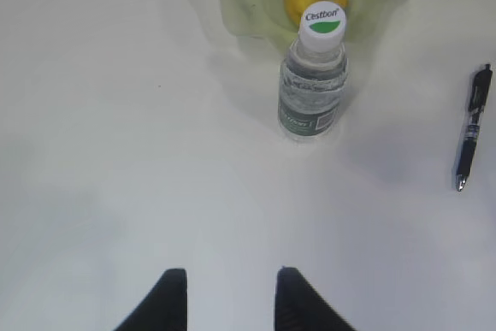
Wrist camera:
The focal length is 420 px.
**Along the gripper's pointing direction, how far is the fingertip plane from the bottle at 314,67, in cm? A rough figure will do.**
approx. 24 cm

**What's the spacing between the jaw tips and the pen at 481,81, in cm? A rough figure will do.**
approx. 44 cm

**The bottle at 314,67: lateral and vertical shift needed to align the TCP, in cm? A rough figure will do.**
right 7 cm / up 4 cm

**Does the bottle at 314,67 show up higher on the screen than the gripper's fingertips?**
yes

